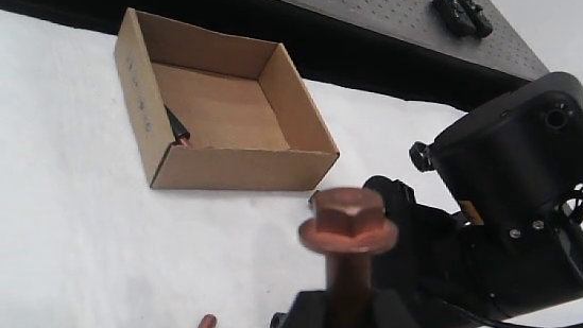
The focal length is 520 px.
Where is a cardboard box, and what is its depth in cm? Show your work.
Position in the image: (239, 170)
Opposite edges: (125, 98), (314, 102)
Size in pixels = √((314 - 125)² + (102 - 98)²) = 189 px
True size ≈ 15.8 cm
Distance from the camera = focal length × true size / size in pixels = 520 × 15.8 / 189 = 43.5 cm
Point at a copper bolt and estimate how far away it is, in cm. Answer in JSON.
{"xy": [347, 232], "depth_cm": 10.0}
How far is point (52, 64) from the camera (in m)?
0.417
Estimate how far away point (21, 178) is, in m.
0.341
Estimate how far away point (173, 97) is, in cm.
45.9
